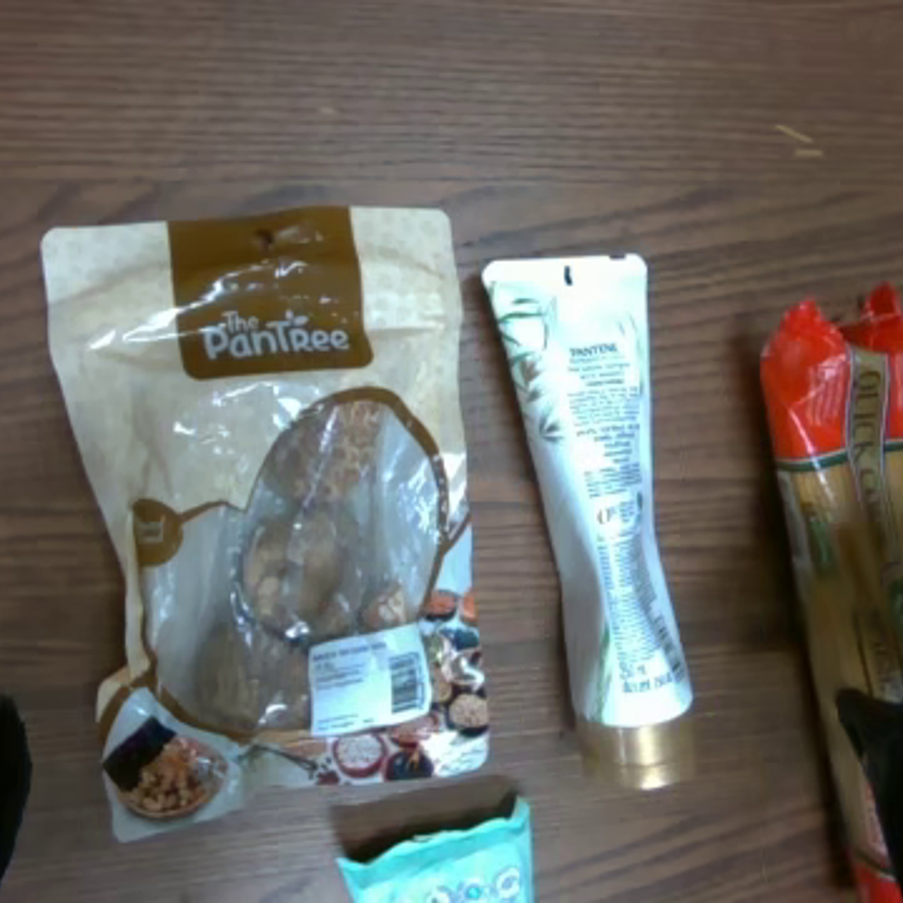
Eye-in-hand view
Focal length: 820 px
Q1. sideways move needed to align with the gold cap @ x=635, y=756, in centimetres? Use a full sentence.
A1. The TCP must translate sideways to align with the gold cap @ x=635, y=756, by 7.4 centimetres right.

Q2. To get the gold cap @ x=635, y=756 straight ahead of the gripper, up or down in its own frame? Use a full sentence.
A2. In the gripper's own frame, pointing straight at the gold cap @ x=635, y=756 requires the gripper to move down.

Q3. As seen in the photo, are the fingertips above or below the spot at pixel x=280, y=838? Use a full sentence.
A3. The fingertips appear above the spot at pixel x=280, y=838 in the photo.

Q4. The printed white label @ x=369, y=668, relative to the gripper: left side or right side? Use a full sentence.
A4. Compared with the jaws, the printed white label @ x=369, y=668 is off to the left.

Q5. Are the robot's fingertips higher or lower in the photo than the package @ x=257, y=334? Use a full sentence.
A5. The robot's fingertips are lower in the photo.

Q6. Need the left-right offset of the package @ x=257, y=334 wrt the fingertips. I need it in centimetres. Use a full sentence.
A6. The sideways correction needed to align the end effector with the package @ x=257, y=334 is 6.7 centimetres left.

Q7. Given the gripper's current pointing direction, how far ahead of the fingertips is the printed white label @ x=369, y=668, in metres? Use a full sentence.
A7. Along where the gripper points, the separation between its tips and the printed white label @ x=369, y=668 is 0.175 metres.

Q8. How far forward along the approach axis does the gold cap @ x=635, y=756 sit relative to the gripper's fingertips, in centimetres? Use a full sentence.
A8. Along the gripper's pointing direction, the gold cap @ x=635, y=756 lies ahead of the fingertips by 15.8 centimetres.

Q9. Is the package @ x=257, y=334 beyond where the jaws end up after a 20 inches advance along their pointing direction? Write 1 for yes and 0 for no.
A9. 0

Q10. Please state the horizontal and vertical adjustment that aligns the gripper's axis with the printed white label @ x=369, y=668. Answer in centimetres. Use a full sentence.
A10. The alignment correction needed for the printed white label @ x=369, y=668 in gripper coordinates is 2.8 centimetres left and 14.1 centimetres down.

